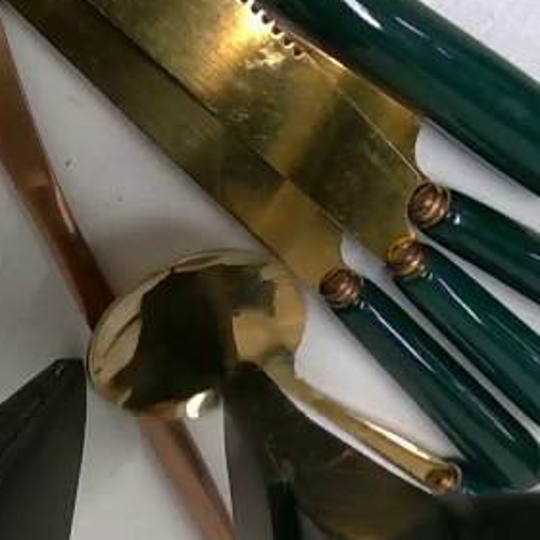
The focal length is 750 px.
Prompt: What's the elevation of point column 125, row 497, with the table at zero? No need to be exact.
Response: Its height is 0 inches.

